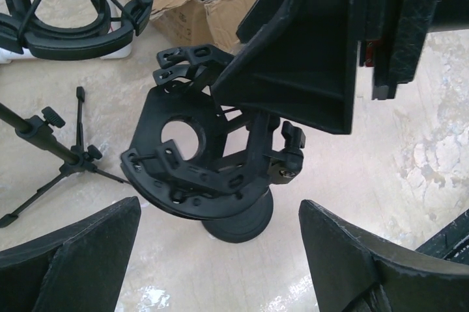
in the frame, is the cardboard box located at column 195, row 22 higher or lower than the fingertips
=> higher
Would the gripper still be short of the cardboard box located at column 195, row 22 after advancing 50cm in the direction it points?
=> no
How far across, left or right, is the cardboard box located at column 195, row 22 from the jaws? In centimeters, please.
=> 4.2 to the left
